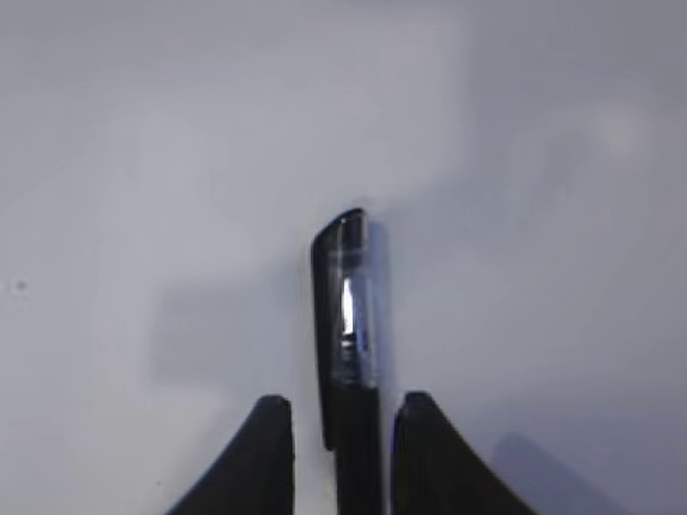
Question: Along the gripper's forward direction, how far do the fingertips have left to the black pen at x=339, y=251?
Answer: 0.04 meters

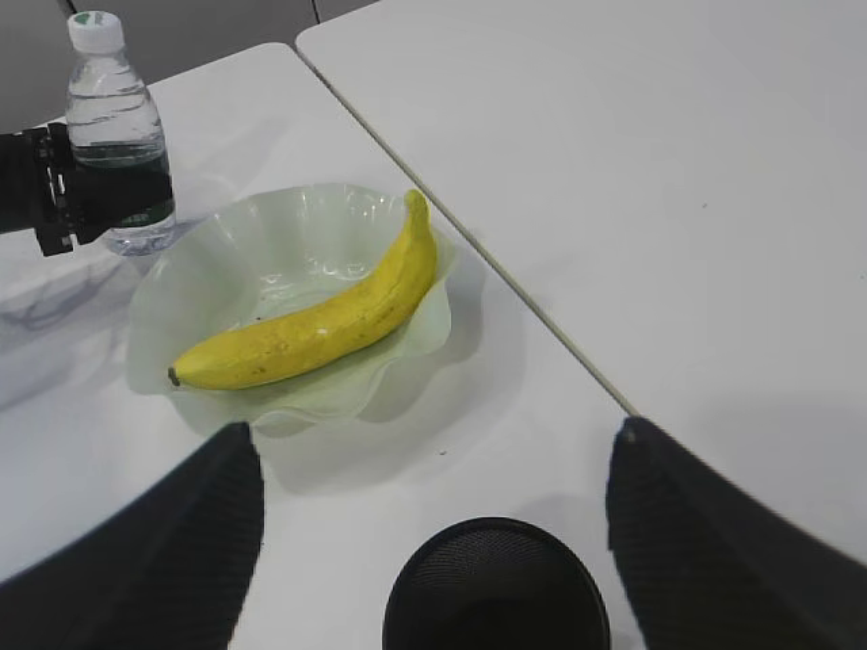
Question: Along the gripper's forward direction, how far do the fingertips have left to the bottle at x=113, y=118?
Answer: 0.38 meters

